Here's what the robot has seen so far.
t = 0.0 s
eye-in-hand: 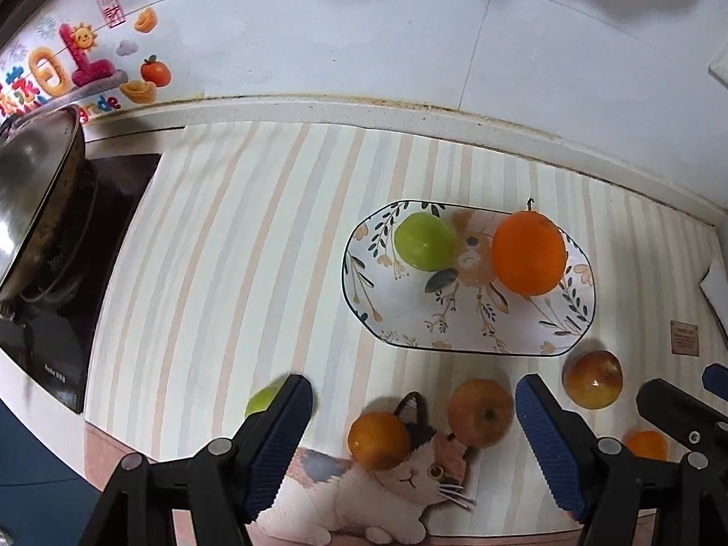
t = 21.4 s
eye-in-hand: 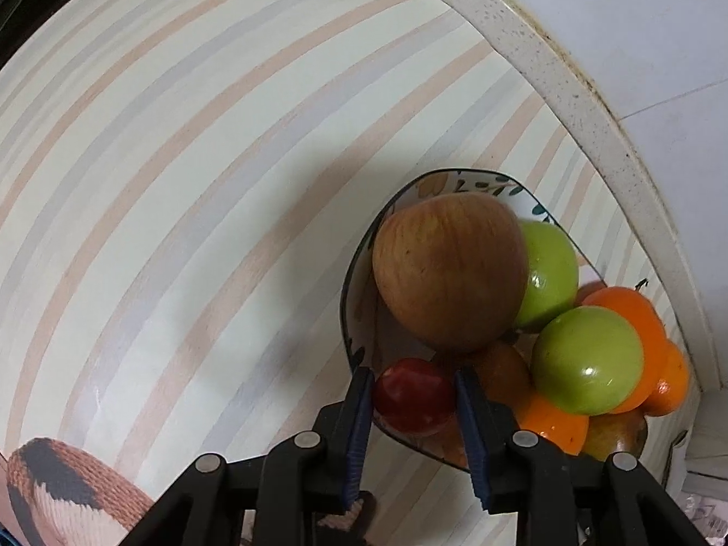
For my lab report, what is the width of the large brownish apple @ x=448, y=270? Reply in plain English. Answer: I'd put it at 2.2 in.
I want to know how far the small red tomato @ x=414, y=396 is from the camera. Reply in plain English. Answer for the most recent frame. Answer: 4.3 in.
